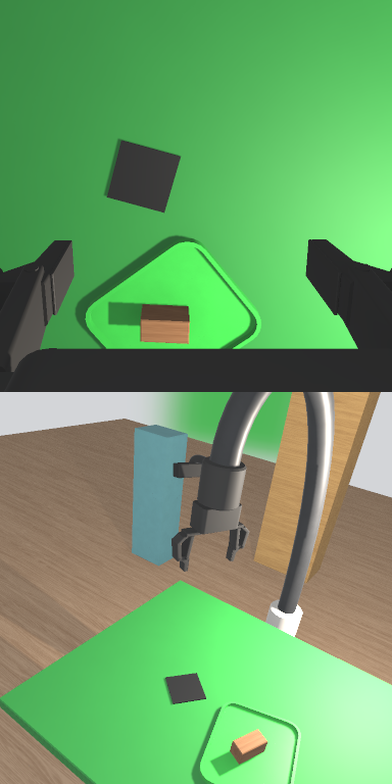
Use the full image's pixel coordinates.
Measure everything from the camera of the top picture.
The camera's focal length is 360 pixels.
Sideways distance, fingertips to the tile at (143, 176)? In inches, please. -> Left by 1.4 inches.
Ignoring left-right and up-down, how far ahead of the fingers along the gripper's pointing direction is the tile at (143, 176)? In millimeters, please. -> 275 millimeters.
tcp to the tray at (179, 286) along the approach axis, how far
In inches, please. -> 10.8 inches.
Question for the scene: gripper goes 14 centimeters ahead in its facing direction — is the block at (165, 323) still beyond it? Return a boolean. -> True
